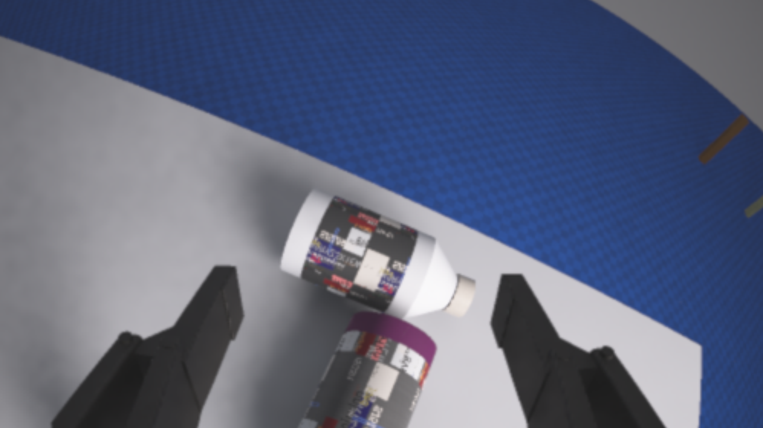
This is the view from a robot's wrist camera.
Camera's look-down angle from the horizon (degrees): 54
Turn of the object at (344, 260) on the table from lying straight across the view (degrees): 18
